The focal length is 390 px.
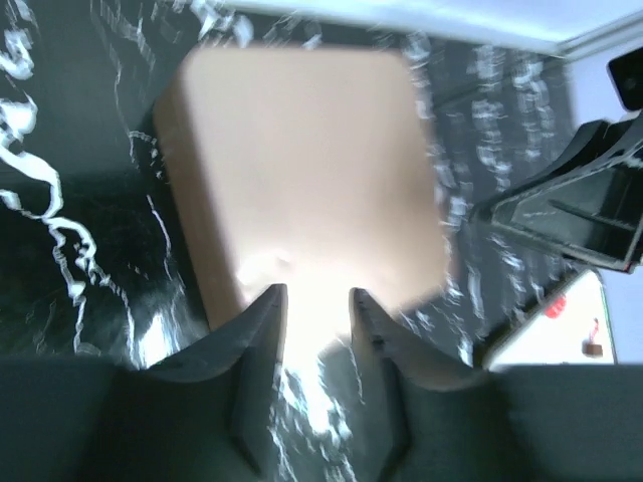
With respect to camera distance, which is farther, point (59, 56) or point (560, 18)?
point (560, 18)

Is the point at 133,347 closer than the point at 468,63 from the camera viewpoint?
Yes

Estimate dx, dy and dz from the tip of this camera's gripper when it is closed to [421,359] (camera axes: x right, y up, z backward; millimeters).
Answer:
(21, -3, 72)

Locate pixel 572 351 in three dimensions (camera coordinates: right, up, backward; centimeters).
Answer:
(36.5, -15.7, -56.8)

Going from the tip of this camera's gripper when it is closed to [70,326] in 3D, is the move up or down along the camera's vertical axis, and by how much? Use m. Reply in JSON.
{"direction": "down", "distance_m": 0.027}

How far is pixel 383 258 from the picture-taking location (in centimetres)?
26.8

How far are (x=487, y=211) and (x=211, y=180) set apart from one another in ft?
0.557

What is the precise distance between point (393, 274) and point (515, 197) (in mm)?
93

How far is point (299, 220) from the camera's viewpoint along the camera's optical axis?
231 mm

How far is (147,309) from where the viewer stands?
24.3cm

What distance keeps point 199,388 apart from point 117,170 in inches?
9.03

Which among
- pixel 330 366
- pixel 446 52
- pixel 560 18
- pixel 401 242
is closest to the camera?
pixel 401 242

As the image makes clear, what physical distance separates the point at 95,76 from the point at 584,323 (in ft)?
2.242

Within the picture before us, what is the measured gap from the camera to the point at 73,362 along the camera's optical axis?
0.111 feet

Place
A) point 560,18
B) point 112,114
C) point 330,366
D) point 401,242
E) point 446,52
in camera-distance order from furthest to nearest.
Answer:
point 560,18 → point 446,52 → point 330,366 → point 401,242 → point 112,114

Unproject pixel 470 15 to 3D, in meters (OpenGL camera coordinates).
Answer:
(0.179, 0.279, -0.471)

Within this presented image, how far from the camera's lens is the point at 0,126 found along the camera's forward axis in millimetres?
205

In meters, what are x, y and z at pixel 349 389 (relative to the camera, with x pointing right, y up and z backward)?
(0.022, -0.123, -0.332)

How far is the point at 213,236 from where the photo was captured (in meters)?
0.213

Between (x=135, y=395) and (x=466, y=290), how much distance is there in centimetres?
43.7

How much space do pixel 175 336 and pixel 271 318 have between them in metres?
0.169

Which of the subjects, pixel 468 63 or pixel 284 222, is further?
pixel 468 63

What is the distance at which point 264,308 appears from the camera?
11.3 centimetres

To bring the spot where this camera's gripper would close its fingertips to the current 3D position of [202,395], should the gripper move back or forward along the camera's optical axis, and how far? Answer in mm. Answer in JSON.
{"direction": "back", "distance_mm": 103}

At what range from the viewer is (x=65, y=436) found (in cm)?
3.0

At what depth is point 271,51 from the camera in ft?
0.740

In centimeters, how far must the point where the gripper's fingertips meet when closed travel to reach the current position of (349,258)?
10.4
